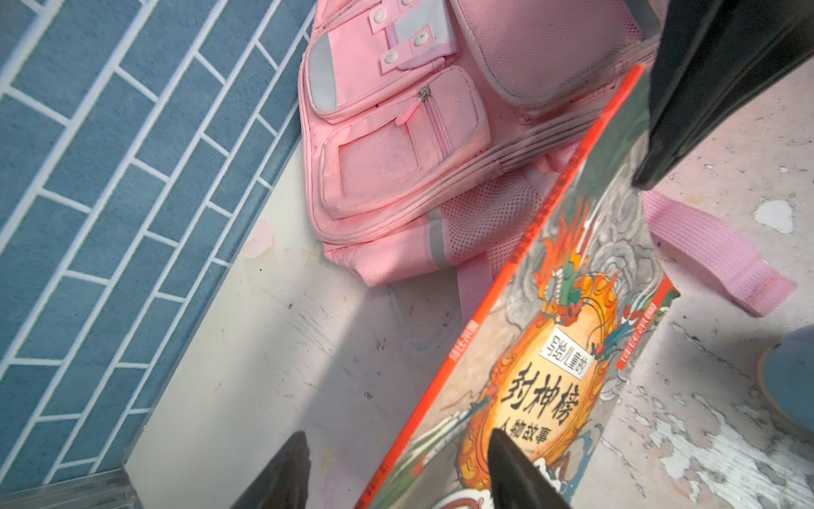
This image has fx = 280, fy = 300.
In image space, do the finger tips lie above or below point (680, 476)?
In the camera image, the finger tips are above point (680, 476).

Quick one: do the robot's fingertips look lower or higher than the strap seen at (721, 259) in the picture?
In the picture, the robot's fingertips appear lower than the strap seen at (721, 259).

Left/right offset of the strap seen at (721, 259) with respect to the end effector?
Roughly 20.6 cm to the right for the strap seen at (721, 259).

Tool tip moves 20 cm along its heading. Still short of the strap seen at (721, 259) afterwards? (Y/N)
N.

